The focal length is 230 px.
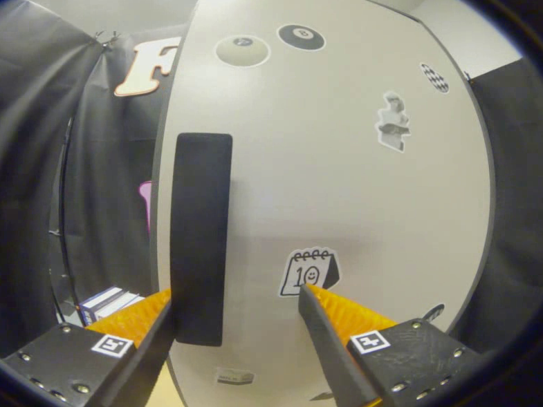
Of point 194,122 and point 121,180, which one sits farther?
point 121,180

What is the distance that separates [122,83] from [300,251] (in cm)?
83.8

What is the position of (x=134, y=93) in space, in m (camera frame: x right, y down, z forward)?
(-0.434, -0.417, 0.557)

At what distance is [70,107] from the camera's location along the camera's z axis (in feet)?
1.610

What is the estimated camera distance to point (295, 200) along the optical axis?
141 mm

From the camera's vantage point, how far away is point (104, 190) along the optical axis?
0.560 metres

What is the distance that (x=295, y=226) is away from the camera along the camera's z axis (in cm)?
14.1

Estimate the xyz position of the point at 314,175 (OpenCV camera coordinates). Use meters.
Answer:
(0.028, -0.020, 0.143)

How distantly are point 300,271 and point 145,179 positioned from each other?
0.591 meters

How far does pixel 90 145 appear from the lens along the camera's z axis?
1.791 ft

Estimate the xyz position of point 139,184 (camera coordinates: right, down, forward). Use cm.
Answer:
(-38.0, -6.2, 57.5)

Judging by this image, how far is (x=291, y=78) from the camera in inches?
5.52

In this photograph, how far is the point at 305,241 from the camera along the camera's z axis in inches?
5.60

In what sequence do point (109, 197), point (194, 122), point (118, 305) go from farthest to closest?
point (109, 197) > point (118, 305) > point (194, 122)

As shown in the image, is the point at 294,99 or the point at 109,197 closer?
the point at 294,99

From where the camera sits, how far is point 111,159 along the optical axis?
56.2 cm

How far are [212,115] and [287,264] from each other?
0.121 metres

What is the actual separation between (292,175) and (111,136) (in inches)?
27.65

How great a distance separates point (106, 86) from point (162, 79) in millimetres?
248

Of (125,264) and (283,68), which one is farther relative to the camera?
(125,264)

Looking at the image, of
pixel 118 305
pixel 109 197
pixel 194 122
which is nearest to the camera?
pixel 194 122

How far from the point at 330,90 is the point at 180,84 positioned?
10.8cm

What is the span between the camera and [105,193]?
0.560m
